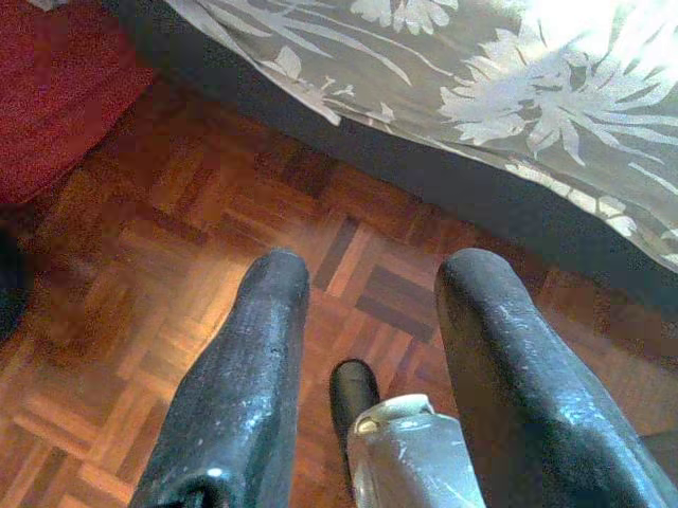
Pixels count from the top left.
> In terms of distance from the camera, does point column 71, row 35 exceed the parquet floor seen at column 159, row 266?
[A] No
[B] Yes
A
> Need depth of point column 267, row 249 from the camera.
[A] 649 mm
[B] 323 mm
A
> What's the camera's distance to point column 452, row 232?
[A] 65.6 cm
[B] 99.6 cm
A
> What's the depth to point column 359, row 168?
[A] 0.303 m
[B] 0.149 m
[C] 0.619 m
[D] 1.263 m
C
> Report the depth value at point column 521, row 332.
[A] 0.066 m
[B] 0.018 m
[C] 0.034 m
A
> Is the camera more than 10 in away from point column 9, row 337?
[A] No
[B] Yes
B
